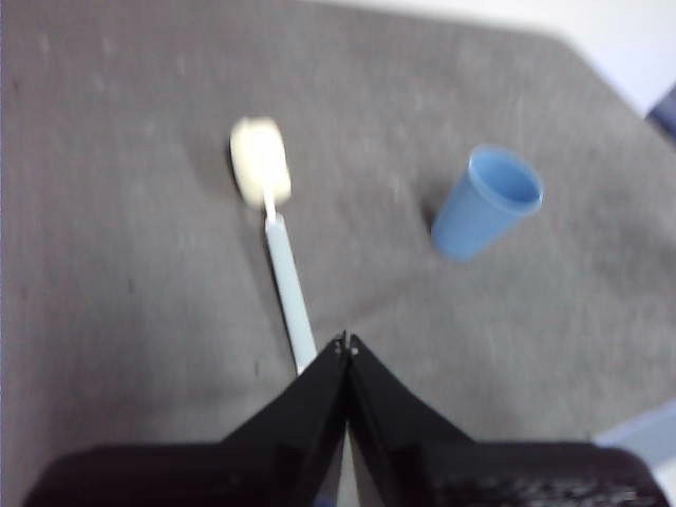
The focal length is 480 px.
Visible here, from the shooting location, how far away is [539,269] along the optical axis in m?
0.571

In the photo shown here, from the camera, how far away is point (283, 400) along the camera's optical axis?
9.3cm

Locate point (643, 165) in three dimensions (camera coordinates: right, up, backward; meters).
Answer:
(0.508, 0.152, -0.823)

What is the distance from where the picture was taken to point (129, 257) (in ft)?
1.320

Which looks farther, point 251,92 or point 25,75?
point 251,92

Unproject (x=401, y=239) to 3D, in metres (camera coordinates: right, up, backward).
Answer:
(0.061, 0.017, -0.525)

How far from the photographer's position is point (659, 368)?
21.32 inches

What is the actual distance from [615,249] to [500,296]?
234mm

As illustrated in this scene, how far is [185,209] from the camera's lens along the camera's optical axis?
1.477ft

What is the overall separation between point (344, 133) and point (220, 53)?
186mm

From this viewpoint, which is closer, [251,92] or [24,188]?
[24,188]

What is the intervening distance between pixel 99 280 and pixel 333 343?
1.052 ft

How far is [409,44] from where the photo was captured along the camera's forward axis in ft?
2.585

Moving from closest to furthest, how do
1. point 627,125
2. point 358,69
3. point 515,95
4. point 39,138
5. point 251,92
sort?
point 39,138 → point 251,92 → point 358,69 → point 515,95 → point 627,125

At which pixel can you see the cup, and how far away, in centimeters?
[486,204], 45.8 centimeters

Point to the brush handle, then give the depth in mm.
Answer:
(290, 292), 419 mm

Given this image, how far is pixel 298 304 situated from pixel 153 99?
28.6 centimetres

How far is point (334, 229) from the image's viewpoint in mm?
500

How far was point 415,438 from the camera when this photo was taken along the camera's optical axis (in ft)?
0.259
